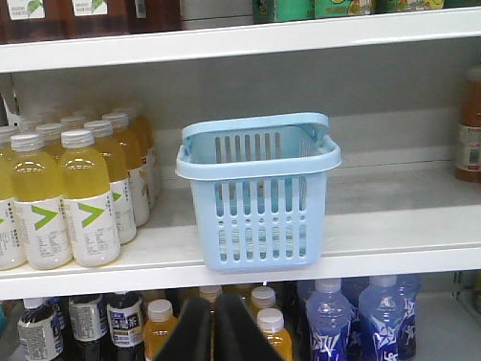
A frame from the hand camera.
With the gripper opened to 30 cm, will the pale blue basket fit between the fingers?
yep
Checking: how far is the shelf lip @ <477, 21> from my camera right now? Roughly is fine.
Somewhere near 53 cm.
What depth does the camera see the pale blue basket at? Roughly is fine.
The pale blue basket sits about 54 cm away.
